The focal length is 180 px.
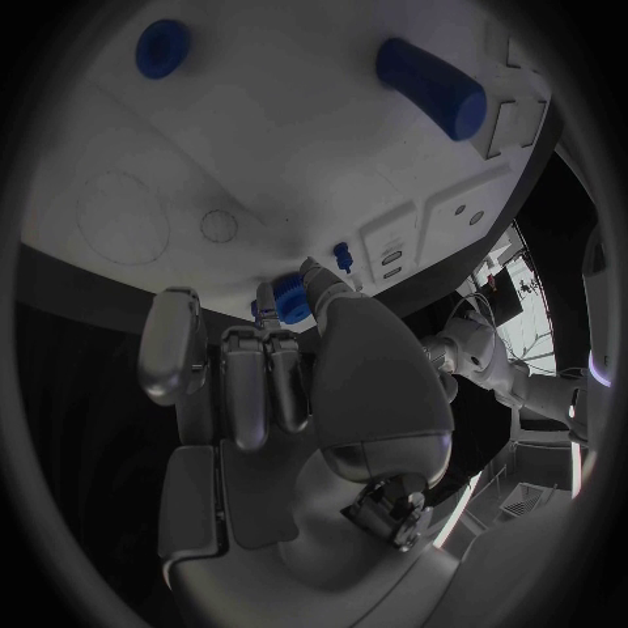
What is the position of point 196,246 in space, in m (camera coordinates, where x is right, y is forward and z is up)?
(-0.075, 0.102, 0.036)

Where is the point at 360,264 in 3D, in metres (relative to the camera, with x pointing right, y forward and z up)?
(0.057, 0.189, 0.044)

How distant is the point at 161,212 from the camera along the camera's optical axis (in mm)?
71

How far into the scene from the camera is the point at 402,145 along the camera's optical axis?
7.8 cm

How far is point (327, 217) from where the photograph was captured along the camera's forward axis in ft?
0.39

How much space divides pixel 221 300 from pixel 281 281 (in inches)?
2.50

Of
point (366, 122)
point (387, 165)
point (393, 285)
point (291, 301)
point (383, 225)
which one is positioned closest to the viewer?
point (366, 122)

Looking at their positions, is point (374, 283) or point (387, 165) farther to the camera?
point (374, 283)

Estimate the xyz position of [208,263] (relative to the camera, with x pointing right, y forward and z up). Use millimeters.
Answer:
(-76, 120, 30)

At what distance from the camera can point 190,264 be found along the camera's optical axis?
11.3 centimetres

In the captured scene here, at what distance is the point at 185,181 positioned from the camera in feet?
0.21

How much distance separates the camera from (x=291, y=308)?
0.18m

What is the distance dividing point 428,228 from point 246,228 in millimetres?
169

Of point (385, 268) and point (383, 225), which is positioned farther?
point (385, 268)

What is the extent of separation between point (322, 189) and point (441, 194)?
112 mm

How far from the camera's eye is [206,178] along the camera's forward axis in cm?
6.9

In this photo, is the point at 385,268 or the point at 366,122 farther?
the point at 385,268

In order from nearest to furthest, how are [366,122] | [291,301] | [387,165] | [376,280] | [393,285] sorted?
[366,122], [387,165], [291,301], [376,280], [393,285]

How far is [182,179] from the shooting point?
0.208 ft

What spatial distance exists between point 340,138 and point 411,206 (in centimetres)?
9.2

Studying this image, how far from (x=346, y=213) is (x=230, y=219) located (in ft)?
0.26

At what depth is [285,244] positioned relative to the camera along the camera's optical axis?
0.431 ft
